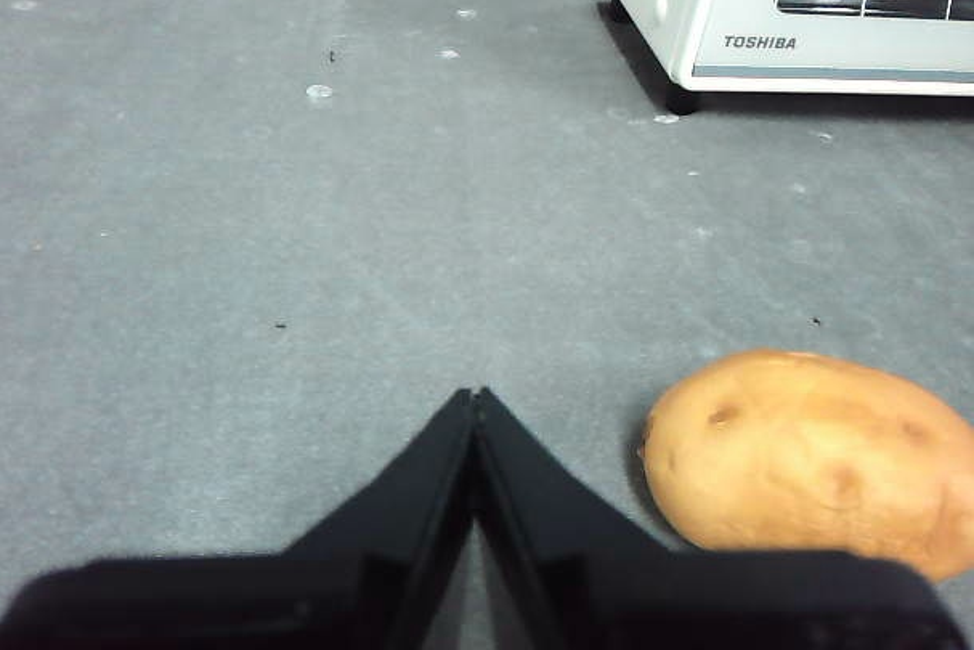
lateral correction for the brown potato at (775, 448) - Right 77 millimetres
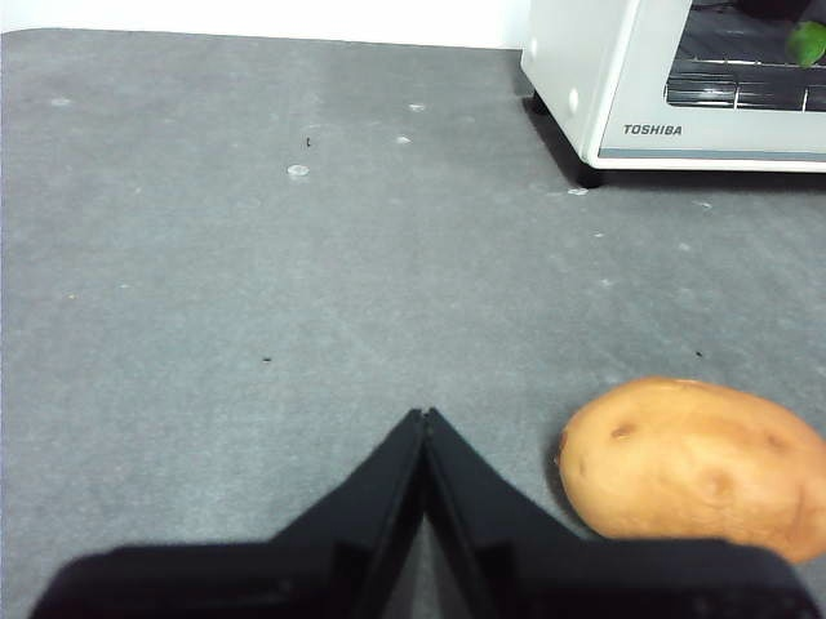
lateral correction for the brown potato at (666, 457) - Right 77 millimetres
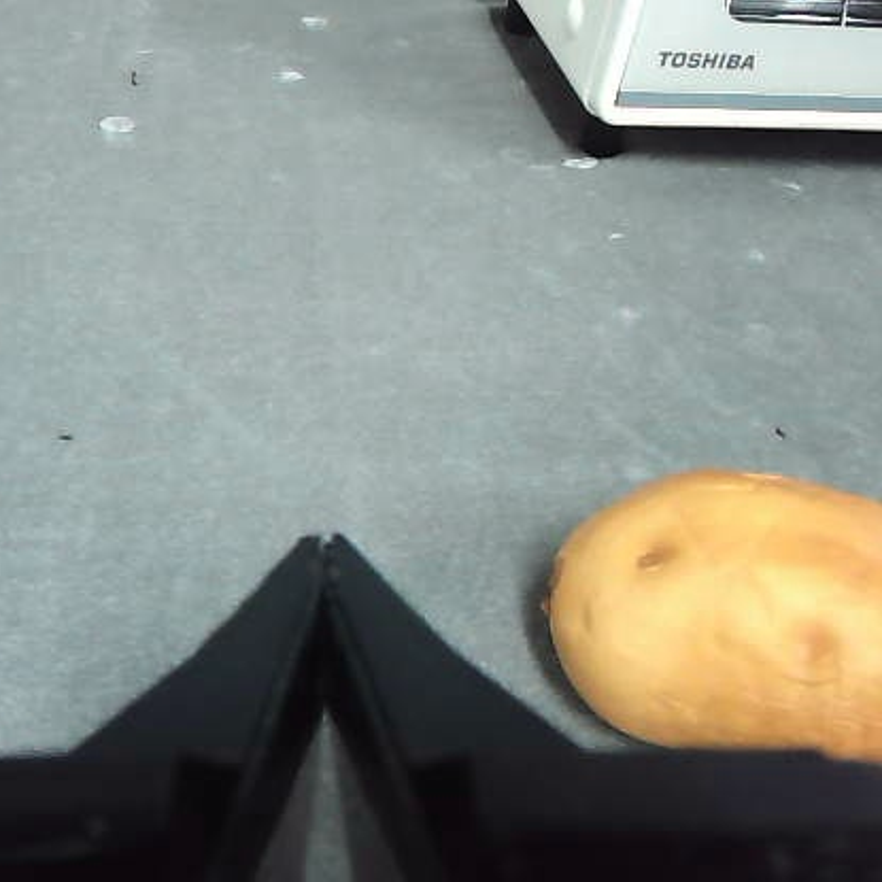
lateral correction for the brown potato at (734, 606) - Right 78 millimetres
